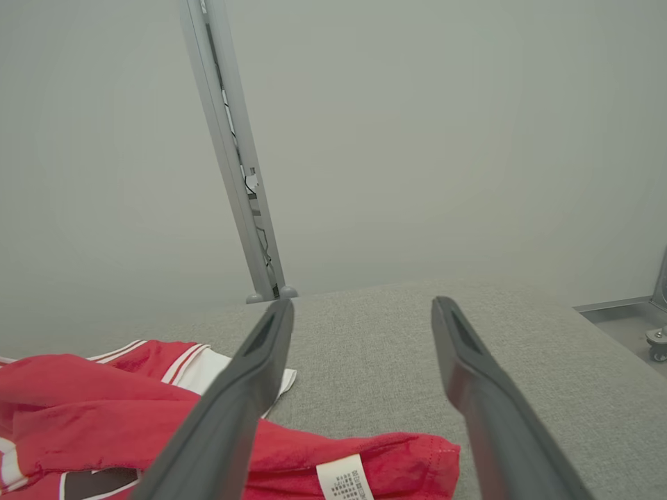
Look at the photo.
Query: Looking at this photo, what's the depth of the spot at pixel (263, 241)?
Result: 28.5 in
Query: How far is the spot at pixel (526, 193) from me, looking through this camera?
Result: 27.5 in
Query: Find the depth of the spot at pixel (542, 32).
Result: 23.5 in
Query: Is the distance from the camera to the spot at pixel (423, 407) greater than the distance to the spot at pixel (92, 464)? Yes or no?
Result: yes
